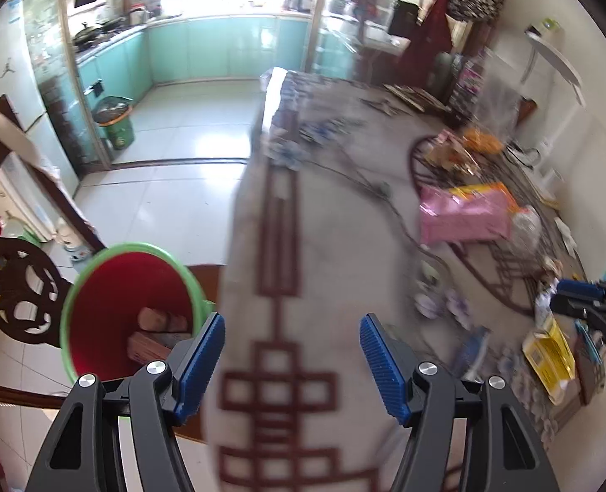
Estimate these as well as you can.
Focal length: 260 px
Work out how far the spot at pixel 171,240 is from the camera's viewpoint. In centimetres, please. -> ~107.3 cm.
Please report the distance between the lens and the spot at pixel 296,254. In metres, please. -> ~0.263 m.
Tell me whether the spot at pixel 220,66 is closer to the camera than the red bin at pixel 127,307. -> No.
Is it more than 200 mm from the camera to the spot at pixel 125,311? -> Yes.
